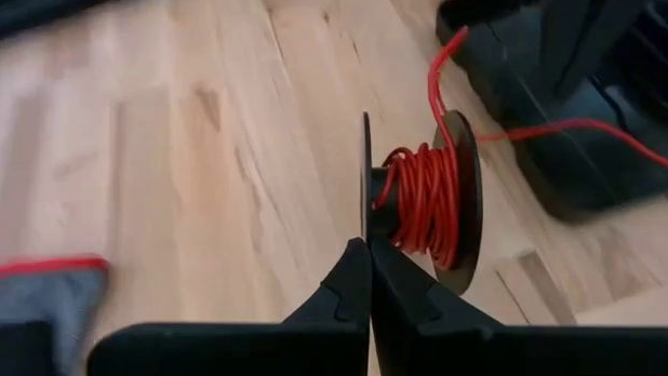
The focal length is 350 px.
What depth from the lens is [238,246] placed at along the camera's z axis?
0.191 metres

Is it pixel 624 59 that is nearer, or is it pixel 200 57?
pixel 624 59

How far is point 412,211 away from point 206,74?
0.672 feet

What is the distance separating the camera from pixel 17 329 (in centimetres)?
17.6

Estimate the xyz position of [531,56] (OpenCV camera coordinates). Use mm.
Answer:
(120, -80, 211)

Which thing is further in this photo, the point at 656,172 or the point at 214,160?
the point at 214,160

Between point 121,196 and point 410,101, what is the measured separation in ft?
0.625

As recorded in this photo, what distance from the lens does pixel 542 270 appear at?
15.9 centimetres

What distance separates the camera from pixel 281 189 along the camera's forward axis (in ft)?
0.666

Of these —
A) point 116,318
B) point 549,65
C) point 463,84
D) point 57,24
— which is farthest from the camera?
point 57,24

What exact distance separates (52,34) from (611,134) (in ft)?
1.424

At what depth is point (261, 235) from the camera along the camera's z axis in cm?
19.2

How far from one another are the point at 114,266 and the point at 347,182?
141mm

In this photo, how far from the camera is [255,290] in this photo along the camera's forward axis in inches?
7.03

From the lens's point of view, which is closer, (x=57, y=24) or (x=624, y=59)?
(x=624, y=59)

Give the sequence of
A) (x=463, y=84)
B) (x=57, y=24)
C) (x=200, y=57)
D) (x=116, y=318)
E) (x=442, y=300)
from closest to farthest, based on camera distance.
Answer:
(x=442, y=300) → (x=116, y=318) → (x=463, y=84) → (x=200, y=57) → (x=57, y=24)

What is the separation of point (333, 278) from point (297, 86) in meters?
0.185

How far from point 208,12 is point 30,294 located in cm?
23.4

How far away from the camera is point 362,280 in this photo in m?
0.074

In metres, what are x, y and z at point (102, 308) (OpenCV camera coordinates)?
(-0.126, 0.065, 0.188)

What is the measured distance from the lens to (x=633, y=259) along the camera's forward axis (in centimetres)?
15.4

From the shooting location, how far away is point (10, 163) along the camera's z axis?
0.826ft

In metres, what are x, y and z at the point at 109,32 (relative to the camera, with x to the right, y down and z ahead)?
(-0.193, -0.133, 0.302)
